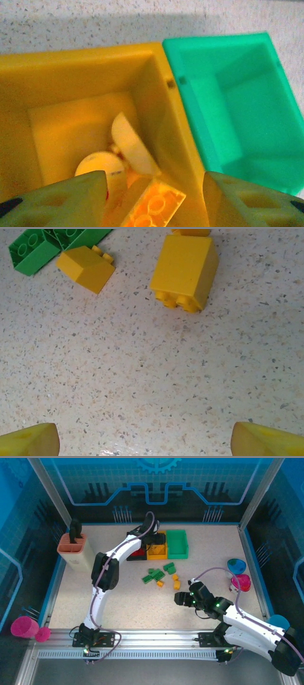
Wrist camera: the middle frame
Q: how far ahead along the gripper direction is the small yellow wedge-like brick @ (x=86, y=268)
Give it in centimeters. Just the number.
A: 12.9
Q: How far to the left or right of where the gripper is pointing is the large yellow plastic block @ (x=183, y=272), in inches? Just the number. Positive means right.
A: 1.0
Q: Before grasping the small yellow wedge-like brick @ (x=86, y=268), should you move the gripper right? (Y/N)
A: N
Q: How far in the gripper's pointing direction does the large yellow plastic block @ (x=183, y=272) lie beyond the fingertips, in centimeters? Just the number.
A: 8.6
